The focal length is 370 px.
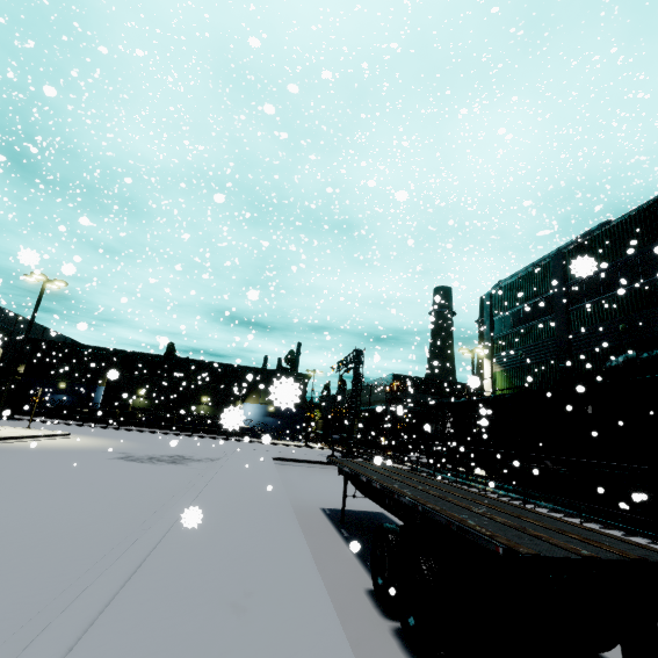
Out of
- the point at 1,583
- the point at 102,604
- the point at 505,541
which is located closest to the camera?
the point at 505,541

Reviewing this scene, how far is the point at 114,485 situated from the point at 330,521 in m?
6.85

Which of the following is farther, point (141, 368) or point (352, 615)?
point (141, 368)

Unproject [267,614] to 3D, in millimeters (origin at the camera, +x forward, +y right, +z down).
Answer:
(4209, -676, 3184)

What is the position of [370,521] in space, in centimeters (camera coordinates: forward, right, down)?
(1135, 129, 588)

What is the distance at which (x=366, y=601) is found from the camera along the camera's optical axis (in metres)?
5.89

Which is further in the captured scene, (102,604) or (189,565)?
(189,565)

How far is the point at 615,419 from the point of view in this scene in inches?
529

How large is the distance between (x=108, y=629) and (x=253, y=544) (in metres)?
3.16

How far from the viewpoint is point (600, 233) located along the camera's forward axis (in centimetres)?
2134

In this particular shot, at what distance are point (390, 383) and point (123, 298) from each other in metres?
46.4

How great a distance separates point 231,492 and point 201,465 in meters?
8.54

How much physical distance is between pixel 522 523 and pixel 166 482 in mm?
12265

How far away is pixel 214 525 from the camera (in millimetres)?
7595

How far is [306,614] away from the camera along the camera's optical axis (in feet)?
14.1

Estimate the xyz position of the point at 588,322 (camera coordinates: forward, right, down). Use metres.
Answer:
(21.28, 15.29, -0.37)

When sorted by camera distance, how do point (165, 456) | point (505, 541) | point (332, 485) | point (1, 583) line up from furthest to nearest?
point (165, 456), point (332, 485), point (1, 583), point (505, 541)

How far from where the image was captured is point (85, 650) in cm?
332

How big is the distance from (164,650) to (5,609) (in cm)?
238

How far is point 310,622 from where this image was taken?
4.11 metres

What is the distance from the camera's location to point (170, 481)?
13.7 meters

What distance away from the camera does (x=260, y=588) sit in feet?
15.9

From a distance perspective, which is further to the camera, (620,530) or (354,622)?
(620,530)
